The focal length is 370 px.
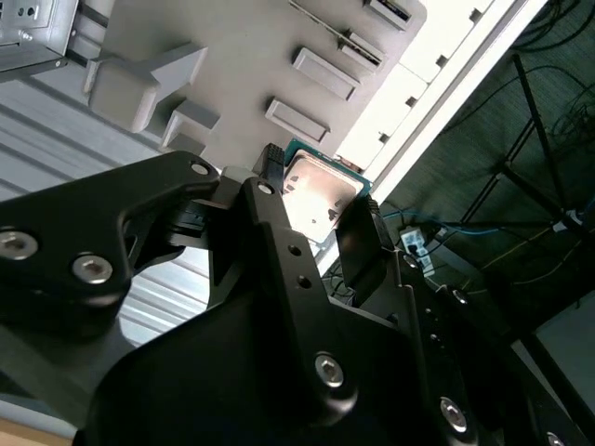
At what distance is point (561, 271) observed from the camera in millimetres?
1460

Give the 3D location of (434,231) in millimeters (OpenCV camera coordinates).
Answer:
(506, 38, 1343)

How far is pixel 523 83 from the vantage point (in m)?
1.048

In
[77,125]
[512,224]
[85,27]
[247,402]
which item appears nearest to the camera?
[247,402]

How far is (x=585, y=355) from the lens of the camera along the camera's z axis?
1.042 meters

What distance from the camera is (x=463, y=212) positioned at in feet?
4.392

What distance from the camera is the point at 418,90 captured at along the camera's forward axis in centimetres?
32.3

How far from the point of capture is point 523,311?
59.92 inches

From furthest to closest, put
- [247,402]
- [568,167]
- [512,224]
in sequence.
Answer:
[568,167] → [512,224] → [247,402]

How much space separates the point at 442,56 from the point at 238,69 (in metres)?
0.174

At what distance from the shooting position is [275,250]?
8.5 centimetres

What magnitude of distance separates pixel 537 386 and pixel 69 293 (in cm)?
10.7

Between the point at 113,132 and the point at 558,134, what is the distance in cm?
134.7

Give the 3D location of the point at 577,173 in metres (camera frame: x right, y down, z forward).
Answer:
(0.972, -0.166, 1.256)

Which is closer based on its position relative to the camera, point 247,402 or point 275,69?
point 247,402

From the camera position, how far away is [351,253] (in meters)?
0.143

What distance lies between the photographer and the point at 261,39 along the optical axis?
297 millimetres

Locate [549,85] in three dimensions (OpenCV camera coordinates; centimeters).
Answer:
(77.6, -41.7, 111.3)

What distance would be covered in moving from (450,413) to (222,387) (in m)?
0.043

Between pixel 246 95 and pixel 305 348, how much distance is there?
11.42 inches

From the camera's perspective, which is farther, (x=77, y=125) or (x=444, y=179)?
(x=444, y=179)

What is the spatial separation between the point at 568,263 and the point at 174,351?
69.49 inches
